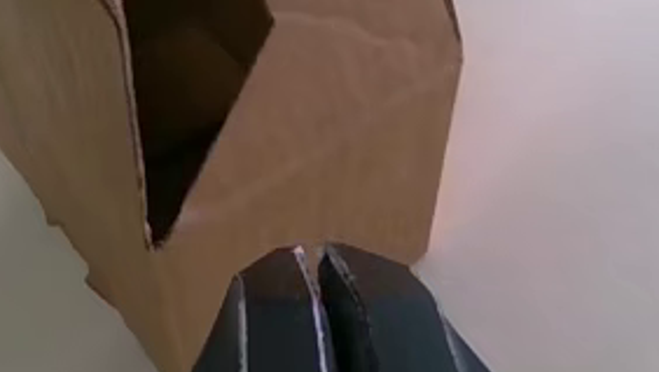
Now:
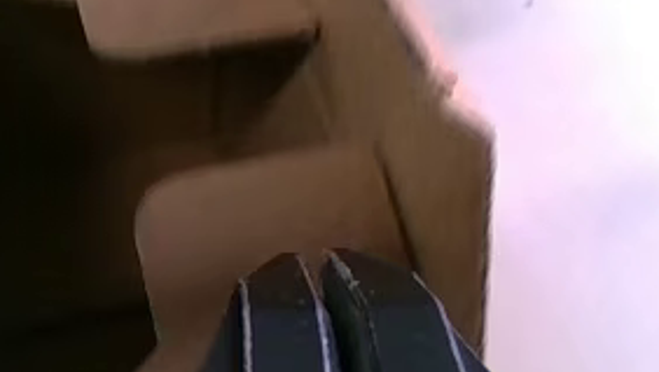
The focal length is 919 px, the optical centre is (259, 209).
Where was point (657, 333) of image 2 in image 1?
[569, 28]
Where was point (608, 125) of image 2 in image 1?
out of view
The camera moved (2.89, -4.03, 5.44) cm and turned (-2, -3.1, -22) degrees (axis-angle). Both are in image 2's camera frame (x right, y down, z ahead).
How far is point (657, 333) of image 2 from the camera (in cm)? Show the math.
Same point in image 1: (569, 28)
Lens distortion: small
With the camera's turn undone = (569, 28) rotated by (2, 3.1, 22) degrees = (679, 134)
Shift in y = 134 - 333 = -199 px
Pixels from centre = 134 - 209 = -75 px
Depth = (focal length * move down - pixels from centre * move ahead) / shift = (919 * (-4.03) - (-75) * 5.44) / (-199) = (-3703.57 - (-408)) / (-199) = -3295.57 / (-199) = 16.6 cm
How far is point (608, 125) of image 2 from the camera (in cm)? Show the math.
Same point in image 1: out of view, so can't triangulate
Estimated depth ~ 19.0 cm
